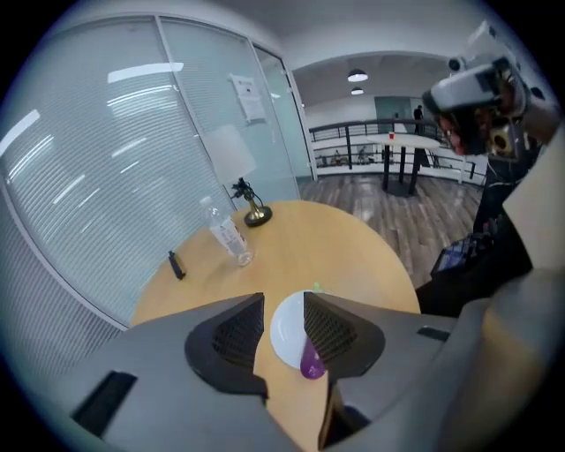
the plate located at column 284, row 328 depth (from camera) (mm) = 232
Euclidean distance the plate located at column 284, row 328 to the spot at column 333, row 154 (mm) = 2820
the spot at column 221, row 295 z distance from camera (mm) = 341
the spot at column 368, row 287 or the spot at column 333, row 154 farther away = spot at column 333, row 154
true distance the spot at column 365, row 149 to the spot at column 219, row 273 (mm) = 2800
the spot at column 368, row 287 / the spot at column 221, row 295 distance (mm) = 381
est. distance the spot at column 245, row 277 to the spot at column 225, row 271 (mm) = 90
estimated depth of the spot at column 245, row 277 (mm) = 369
